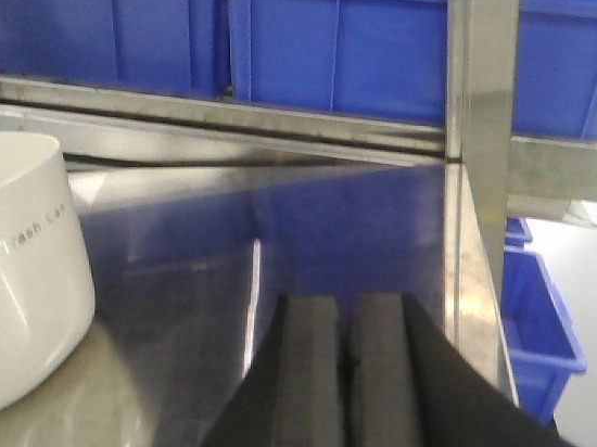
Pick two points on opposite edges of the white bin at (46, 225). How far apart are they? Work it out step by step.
Actual size ≈ 13.3 cm
Edges: (46, 135), (46, 378)
Size in pixels = 378 − 135 = 243 px
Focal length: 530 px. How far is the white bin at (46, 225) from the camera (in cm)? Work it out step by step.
Depth = focal length × actual size ÷ size in pixels = 530 × 13.3 ÷ 243 = 29.0 cm
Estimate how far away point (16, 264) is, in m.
0.26
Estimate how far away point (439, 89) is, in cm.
58.1
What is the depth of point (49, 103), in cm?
61.3
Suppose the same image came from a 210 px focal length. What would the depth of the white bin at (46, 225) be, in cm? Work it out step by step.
Depth = focal length × actual size ÷ size in pixels = 210 × 13.3 ÷ 243 = 11.5 cm
